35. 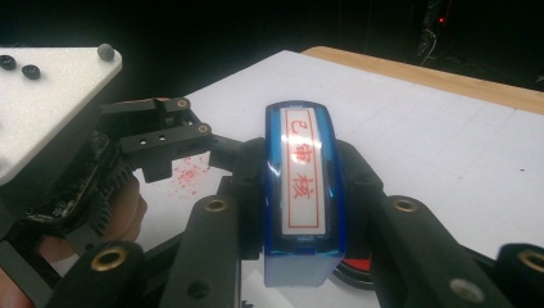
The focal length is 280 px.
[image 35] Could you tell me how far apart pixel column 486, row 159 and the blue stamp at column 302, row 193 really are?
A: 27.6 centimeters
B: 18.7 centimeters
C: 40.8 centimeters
A
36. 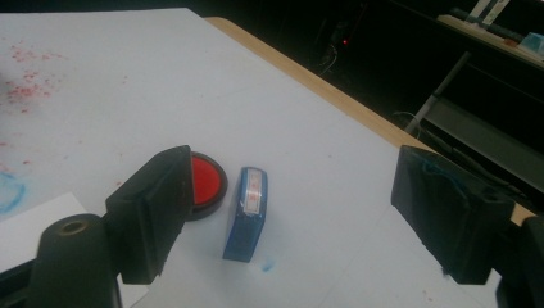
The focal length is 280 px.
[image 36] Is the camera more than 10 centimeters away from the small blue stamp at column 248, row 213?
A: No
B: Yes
B
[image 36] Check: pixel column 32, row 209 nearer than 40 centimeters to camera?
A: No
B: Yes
B
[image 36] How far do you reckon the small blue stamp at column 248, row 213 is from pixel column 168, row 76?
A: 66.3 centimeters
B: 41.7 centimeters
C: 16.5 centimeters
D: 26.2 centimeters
D
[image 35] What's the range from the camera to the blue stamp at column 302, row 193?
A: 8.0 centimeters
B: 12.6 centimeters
A
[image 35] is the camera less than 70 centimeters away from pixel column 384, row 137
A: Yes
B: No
A
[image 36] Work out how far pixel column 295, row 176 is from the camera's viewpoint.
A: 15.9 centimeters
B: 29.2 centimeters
B
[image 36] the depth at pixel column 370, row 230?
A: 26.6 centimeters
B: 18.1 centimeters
A
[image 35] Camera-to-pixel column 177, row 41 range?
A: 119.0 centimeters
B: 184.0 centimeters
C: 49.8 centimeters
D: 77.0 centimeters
D
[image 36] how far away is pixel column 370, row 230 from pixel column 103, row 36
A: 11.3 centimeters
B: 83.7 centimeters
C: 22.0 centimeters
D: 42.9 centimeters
D
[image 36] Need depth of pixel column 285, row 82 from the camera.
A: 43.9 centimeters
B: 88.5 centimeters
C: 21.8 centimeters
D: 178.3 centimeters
A
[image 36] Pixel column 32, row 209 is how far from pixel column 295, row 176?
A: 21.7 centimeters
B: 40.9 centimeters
A
